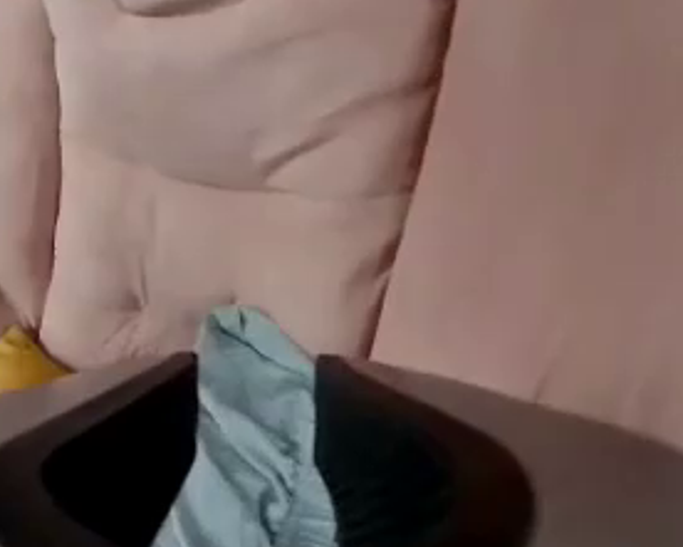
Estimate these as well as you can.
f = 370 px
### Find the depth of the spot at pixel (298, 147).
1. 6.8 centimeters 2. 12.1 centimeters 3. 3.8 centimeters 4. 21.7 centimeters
4. 21.7 centimeters

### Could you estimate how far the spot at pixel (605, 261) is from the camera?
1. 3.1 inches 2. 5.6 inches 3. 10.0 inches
2. 5.6 inches

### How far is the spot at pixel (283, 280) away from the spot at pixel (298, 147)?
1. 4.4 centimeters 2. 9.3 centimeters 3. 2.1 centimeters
2. 9.3 centimeters

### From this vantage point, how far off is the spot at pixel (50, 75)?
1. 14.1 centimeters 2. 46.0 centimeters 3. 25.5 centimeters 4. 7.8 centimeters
3. 25.5 centimeters

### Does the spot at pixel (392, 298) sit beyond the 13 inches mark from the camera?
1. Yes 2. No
2. No

